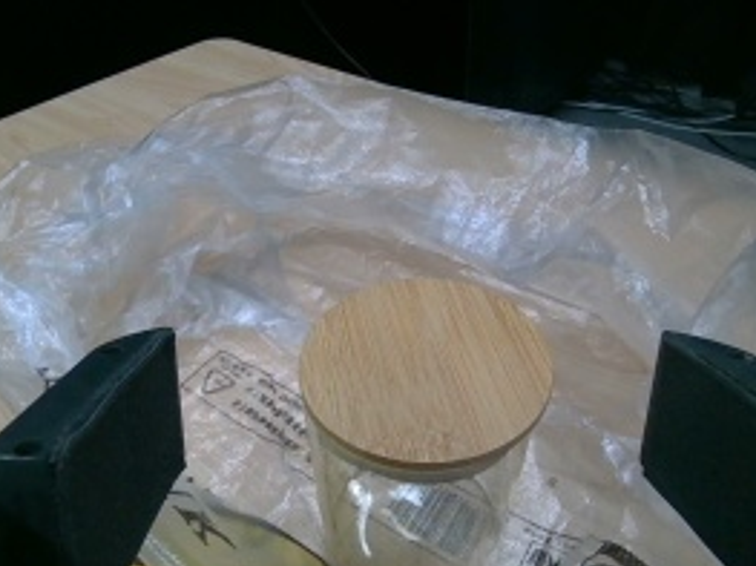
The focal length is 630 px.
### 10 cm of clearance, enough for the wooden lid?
yes

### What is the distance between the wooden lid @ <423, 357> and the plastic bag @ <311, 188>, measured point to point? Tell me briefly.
Somewhere around 13.4 cm.

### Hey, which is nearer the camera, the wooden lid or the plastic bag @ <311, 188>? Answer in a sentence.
That would be the wooden lid.

